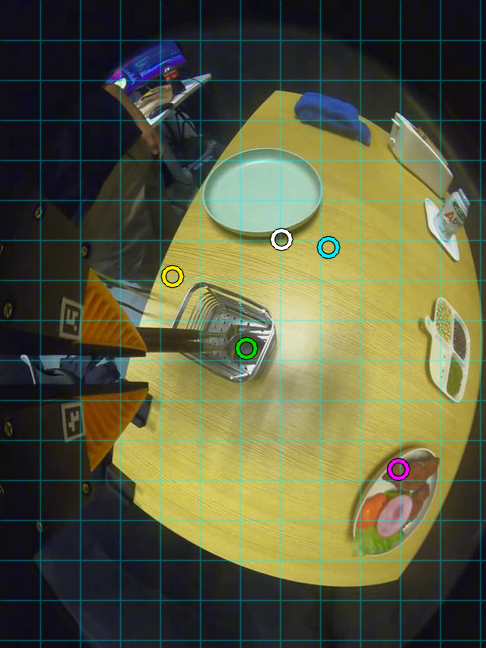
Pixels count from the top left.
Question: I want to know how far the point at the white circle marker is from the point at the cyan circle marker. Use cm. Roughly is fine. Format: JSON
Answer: {"value_cm": 8}

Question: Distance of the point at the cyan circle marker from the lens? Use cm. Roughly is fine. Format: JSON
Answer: {"value_cm": 32}

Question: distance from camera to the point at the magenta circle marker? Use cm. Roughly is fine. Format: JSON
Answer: {"value_cm": 21}

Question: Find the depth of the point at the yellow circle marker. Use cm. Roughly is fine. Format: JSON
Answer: {"value_cm": 35}

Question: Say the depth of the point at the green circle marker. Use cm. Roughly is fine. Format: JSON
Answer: {"value_cm": 30}

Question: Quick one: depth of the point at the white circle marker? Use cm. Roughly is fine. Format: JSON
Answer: {"value_cm": 34}

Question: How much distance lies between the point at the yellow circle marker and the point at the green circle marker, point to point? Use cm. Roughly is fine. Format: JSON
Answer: {"value_cm": 18}

